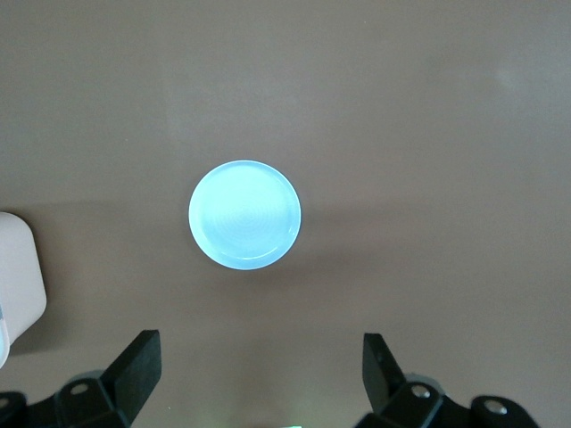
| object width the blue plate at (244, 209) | 18.3 centimetres. |
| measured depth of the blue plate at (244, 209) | 58.8 centimetres. |
